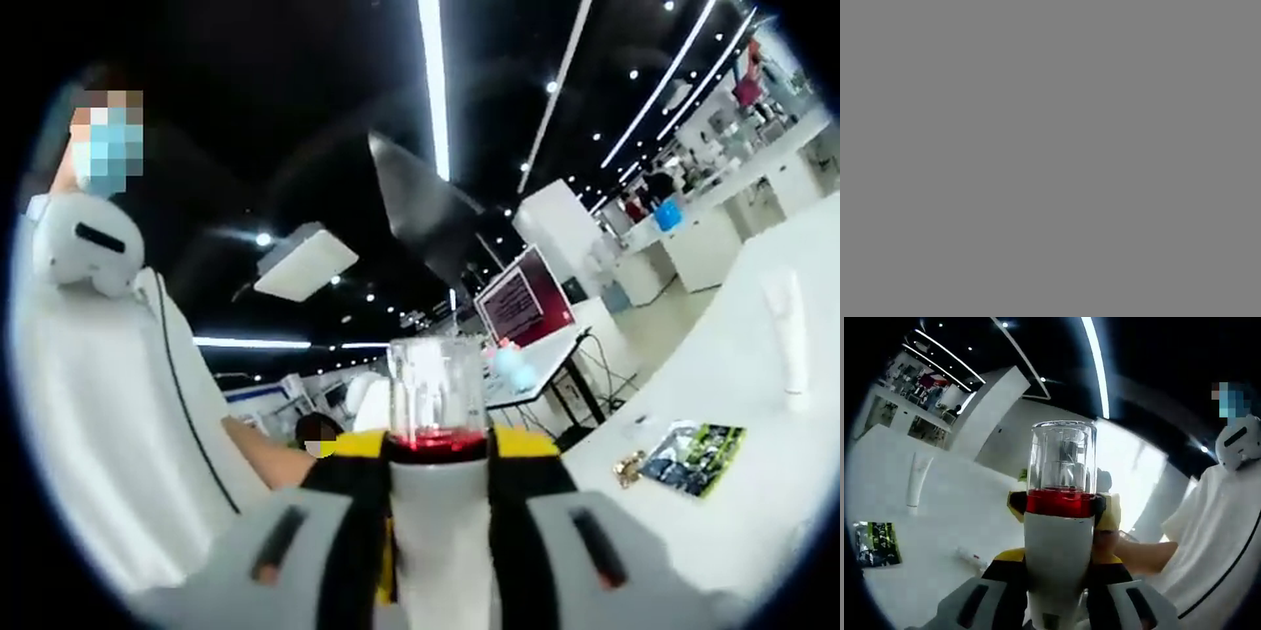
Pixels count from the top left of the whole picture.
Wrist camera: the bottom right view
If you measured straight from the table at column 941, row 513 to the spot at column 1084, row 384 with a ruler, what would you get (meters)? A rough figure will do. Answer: 2.80
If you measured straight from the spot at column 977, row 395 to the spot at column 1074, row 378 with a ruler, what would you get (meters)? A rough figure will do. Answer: 1.92
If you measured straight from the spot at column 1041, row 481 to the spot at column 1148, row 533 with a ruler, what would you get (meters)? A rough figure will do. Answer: 2.67
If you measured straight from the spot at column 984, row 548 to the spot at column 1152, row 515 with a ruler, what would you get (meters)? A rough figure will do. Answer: 2.59
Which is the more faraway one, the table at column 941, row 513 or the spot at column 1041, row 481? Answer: table at column 941, row 513
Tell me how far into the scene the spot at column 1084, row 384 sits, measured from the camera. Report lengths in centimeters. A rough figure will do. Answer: 204
